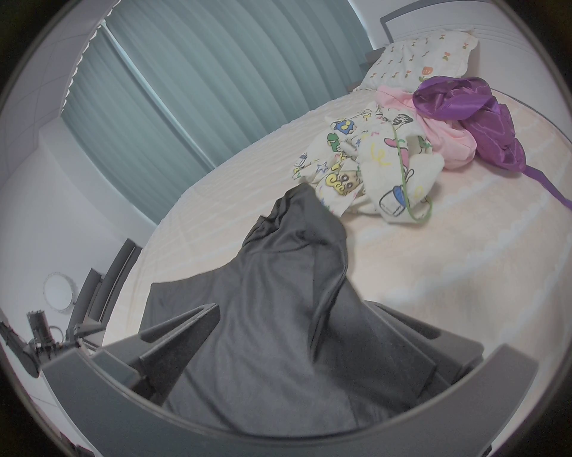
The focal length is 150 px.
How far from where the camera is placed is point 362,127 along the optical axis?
17.7cm

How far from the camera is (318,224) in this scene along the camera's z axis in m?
0.175

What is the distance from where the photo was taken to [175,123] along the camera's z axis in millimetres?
1080

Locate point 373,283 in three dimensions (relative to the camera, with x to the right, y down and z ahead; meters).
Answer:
(0.083, 0.052, 0.129)

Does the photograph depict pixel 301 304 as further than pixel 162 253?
No

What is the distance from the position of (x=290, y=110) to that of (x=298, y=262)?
4.517 feet

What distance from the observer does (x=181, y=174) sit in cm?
147.4

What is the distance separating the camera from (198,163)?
4.607ft

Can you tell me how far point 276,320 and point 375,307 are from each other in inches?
4.33

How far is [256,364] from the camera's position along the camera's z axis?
0.126 meters

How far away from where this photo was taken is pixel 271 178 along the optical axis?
0.399 m

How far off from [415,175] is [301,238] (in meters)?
0.142

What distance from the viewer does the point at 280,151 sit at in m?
0.520

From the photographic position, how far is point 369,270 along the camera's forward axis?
0.139 meters

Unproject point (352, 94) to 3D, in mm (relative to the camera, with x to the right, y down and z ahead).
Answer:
(405, -813, 705)

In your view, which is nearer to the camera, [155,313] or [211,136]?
[155,313]

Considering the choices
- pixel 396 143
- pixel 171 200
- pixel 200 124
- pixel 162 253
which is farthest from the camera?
pixel 171 200

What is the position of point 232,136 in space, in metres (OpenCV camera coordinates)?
(-0.482, -0.842, 1.242)

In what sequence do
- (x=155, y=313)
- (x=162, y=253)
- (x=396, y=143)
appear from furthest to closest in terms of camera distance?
(x=162, y=253) → (x=155, y=313) → (x=396, y=143)

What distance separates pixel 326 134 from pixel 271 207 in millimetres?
190

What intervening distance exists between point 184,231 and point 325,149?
53.5cm

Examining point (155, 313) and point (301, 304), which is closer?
point (301, 304)

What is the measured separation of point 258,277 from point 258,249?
0.045 meters
